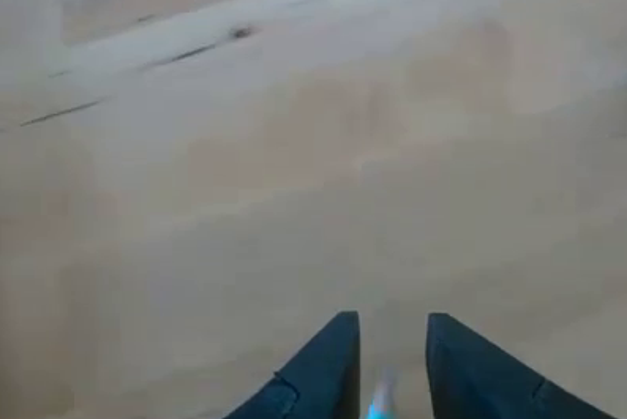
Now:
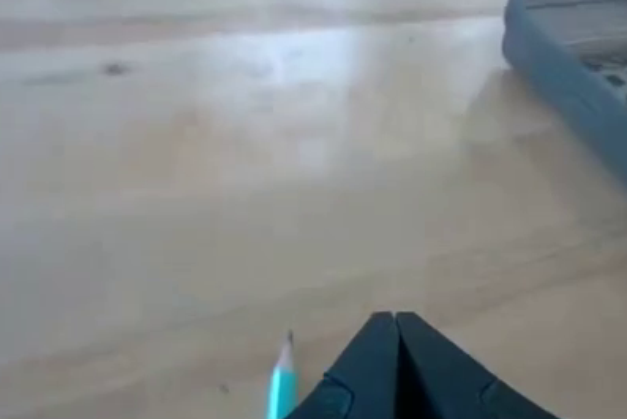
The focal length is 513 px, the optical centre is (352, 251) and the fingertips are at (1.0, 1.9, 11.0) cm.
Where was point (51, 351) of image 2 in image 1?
[236, 352]
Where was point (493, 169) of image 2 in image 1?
out of view
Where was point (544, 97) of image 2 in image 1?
out of view
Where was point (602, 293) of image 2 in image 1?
out of view
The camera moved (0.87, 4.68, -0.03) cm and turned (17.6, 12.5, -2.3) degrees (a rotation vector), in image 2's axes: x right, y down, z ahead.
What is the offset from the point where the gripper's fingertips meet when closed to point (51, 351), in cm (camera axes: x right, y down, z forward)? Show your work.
In image 1: (236, 352)
Lens distortion: small
Without the rotation = (236, 352) rotated by (-17.6, -12.5, 2.3) degrees = (77, 542)
Parallax in y = 542 - 351 = 191 px
Pixels from centre = 542 - 251 = 291 px
Depth = (focal length * move down - pixels from centre * move ahead) / parallax = (513 * 4.68 - 291 * (-0.03)) / 191 = (2400.84 - (-8.73)) / 191 = 2409.57 / 191 = 12.6 cm
Right of the camera = (x - centre x) * depth / focal length = (51 - 352) * 12.6 / 513 = -7.4 cm
Down from the camera = (y - centre y) * depth / focal length = (351 - 251) * 12.6 / 513 = 2.5 cm
Offset = (right, down, depth) - fingertips = (-7.4, 2.5, 12.6) - (1.0, 1.9, 11.0) = (-8.4, 0.6, 1.6) cm
If I closed now, would that point be between the fingertips? no
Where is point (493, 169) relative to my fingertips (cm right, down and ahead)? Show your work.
In image 1: out of view, so can't triangulate
Depth by eye ≈ 20.1 cm
Right of the camera = (x - centre x) * depth / focal length = (493 - 352) * 20.1 / 513 = 5.5 cm
Down from the camera = (y - centre y) * depth / focal length = (169 - 251) * 20.1 / 513 = -3.2 cm
Offset = (right, down, depth) - fingertips = (5.5, -3.2, 20.1) - (1.0, 1.9, 11.0) = (4.5, -5.1, 9.1) cm
If I closed now, would that point be between the fingertips? no
